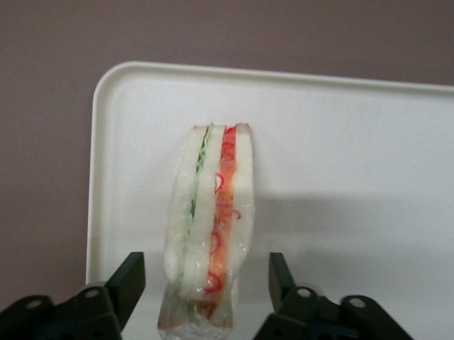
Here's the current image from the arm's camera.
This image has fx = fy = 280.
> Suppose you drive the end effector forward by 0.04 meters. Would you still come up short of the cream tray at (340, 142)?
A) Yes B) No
A
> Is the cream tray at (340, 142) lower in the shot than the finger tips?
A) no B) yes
A
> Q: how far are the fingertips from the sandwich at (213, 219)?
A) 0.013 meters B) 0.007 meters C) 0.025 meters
C
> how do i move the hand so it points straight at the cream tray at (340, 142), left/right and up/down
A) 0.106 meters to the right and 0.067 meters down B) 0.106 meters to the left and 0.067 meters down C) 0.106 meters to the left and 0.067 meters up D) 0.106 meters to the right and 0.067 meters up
D
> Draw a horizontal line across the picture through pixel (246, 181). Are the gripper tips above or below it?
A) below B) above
A
